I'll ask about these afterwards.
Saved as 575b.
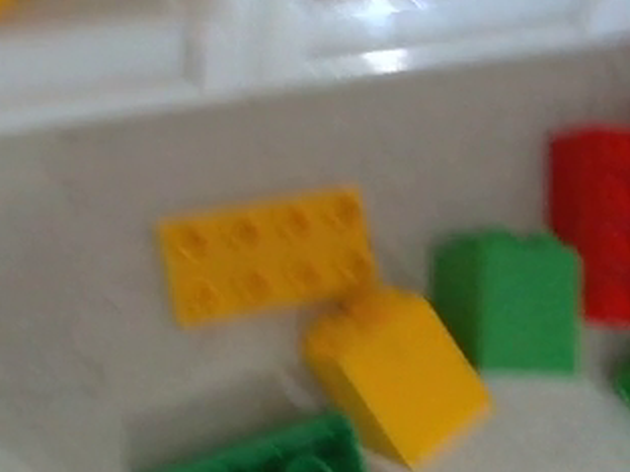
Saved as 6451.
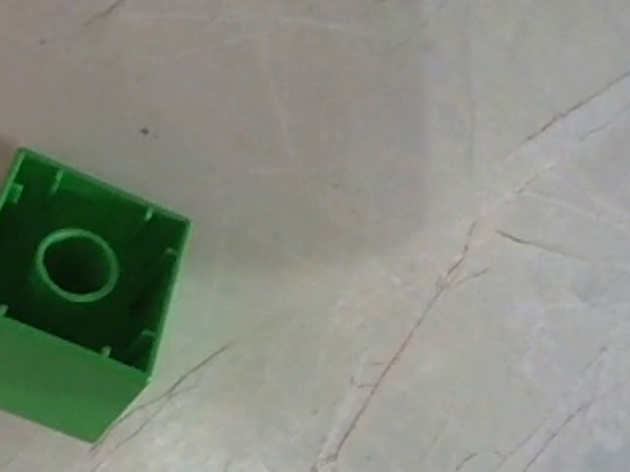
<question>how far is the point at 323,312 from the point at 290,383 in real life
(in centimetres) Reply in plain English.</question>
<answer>My estimate is 1.5 cm.</answer>
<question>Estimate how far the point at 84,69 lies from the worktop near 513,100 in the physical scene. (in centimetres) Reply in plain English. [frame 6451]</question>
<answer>About 8.0 cm.</answer>
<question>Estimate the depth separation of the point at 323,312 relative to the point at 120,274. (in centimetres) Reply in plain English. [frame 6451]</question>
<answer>2.5 cm behind.</answer>
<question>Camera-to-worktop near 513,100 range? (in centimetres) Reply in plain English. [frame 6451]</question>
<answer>15.7 cm, roughly.</answer>
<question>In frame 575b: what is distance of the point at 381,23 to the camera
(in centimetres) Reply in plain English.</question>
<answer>Roughly 22.6 cm.</answer>
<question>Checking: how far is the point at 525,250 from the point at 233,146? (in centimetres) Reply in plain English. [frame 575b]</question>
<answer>About 9.2 cm.</answer>
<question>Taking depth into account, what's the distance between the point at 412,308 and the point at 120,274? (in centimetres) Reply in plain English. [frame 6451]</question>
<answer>That's roughly 5.9 cm.</answer>
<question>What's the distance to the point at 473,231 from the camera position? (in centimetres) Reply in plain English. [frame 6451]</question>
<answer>I'd estimate 15.9 cm.</answer>
